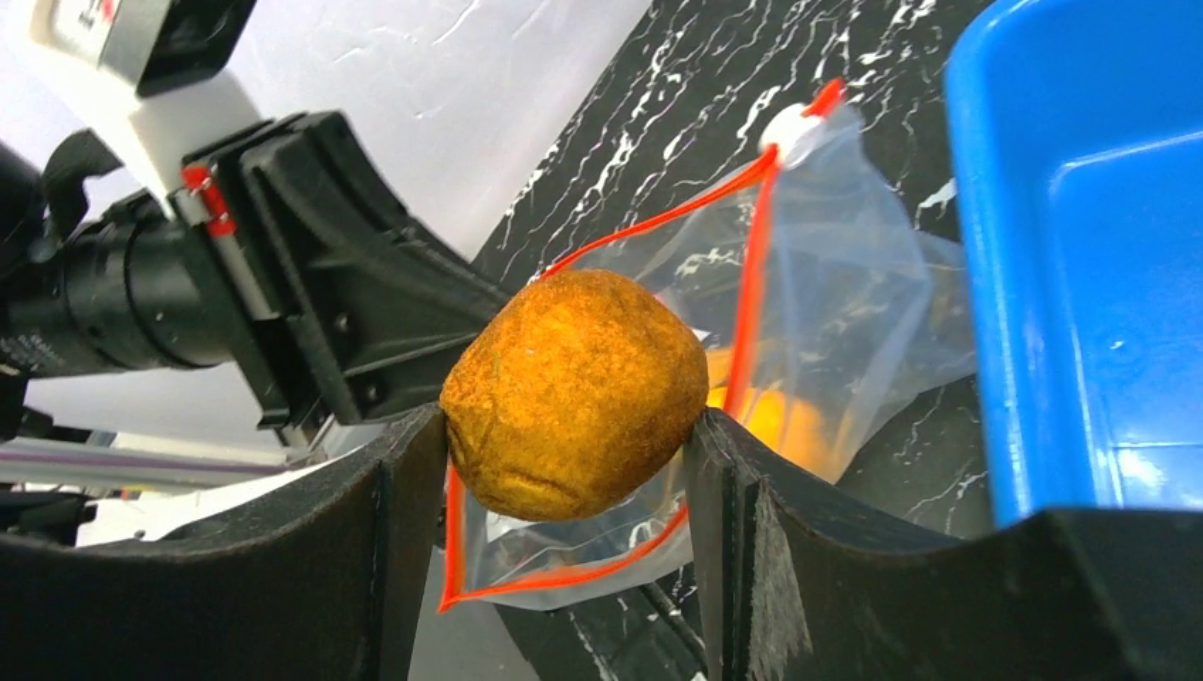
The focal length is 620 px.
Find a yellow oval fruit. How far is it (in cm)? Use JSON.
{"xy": [573, 389], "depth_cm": 12.5}
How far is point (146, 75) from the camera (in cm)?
15.9
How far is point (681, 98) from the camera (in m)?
0.576
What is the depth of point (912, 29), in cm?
45.8
